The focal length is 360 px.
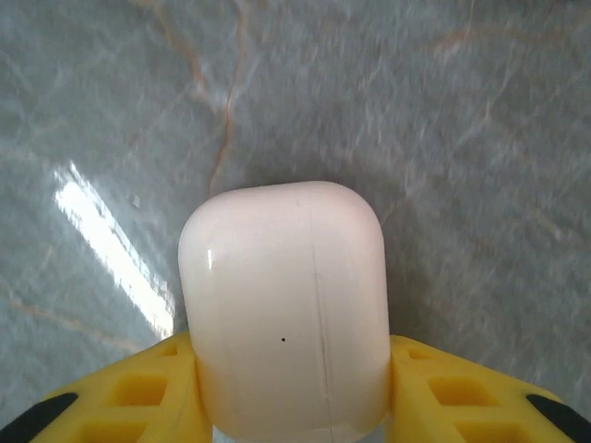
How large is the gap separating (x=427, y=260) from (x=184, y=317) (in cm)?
6.5

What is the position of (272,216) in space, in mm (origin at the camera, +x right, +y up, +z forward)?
(-5, 0, 72)

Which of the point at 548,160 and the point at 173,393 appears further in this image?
the point at 548,160

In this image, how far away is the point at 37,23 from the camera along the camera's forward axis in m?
0.082

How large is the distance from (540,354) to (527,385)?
1.47 inches

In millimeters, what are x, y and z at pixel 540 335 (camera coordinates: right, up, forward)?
(64, -31, 94)

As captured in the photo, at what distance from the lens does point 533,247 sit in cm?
9.0

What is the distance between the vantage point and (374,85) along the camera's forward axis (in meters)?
0.084

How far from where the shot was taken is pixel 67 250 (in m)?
0.092

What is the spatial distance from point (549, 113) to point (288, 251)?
7.0 centimetres

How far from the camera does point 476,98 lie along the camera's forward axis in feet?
0.276

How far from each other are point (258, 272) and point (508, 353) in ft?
0.239

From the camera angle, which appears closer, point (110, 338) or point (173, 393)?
point (173, 393)

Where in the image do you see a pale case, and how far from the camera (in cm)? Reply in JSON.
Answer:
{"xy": [282, 309], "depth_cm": 7.2}

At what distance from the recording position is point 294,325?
0.072 m

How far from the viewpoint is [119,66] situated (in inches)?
3.30

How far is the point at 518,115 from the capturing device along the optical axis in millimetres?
85
